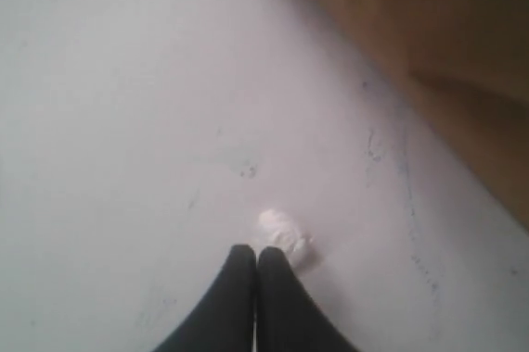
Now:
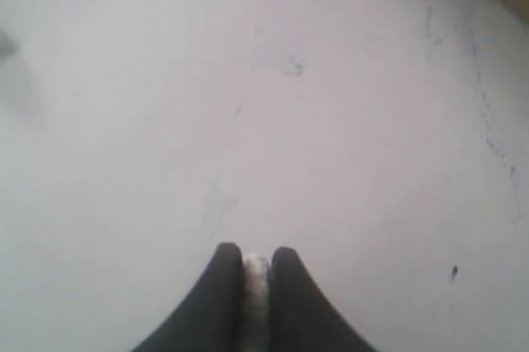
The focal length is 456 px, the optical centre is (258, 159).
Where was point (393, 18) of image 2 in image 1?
[338, 132]
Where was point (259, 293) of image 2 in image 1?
moved
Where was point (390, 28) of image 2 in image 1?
[335, 141]
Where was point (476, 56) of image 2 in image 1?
[409, 176]
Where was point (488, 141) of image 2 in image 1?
[416, 255]
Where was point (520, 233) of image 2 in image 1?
[440, 347]
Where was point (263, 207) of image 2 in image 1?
hidden
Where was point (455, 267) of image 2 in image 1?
out of view
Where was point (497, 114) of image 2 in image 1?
[425, 231]
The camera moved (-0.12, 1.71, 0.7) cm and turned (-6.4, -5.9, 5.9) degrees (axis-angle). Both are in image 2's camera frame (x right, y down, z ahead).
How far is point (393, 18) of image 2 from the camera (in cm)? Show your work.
Same point in image 1: (338, 132)
Lens distortion: small
Corrected for the turn = (338, 132) rotated by (6.4, 5.9, -5.9) degrees = (383, 68)
Shift in y = 68 - 18 = 50 px
Pixels from centre = 68 - 159 = -91 px
Depth = (focal length × move down - pixels from centre × move ahead) / shift = (456 × 1.71 - (-91) × 0.7) / 50 = (779.76 - (-63.7)) / 50 = 843.46 / 50 = 16.9 cm
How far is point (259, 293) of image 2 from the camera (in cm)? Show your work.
Same point in image 1: it moved, so can't triangulate
Estimated depth ≈ 10.6 cm
